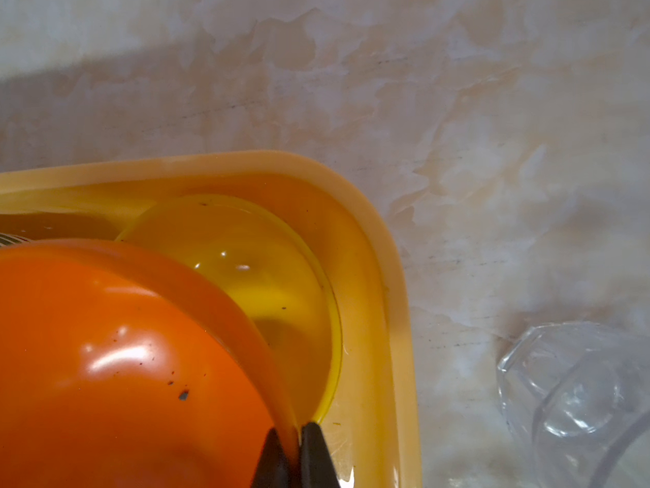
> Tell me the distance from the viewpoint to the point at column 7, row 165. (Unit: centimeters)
The camera is 21.1 centimeters from the point at column 7, row 165.
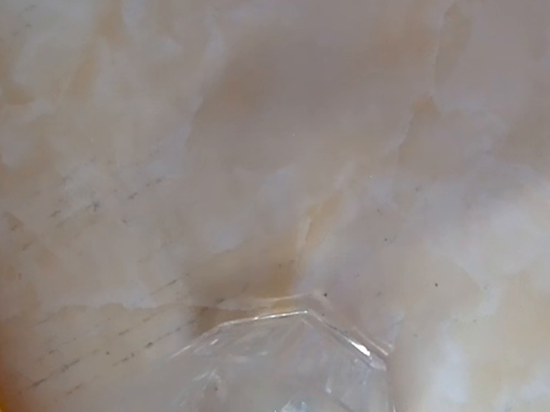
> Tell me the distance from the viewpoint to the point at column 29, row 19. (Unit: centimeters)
The camera is 18.7 centimeters from the point at column 29, row 19.
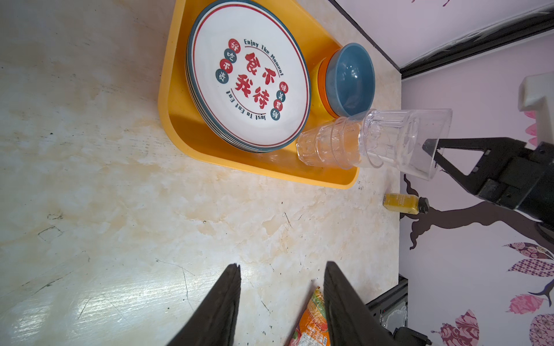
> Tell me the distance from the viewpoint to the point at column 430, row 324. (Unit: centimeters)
The camera is 64.5 centimeters from the point at column 430, row 324.
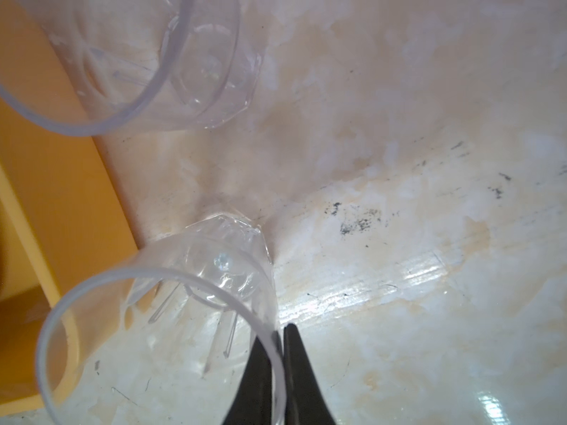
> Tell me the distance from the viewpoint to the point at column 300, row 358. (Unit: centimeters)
The camera is 7.5 centimeters from the point at column 300, row 358.
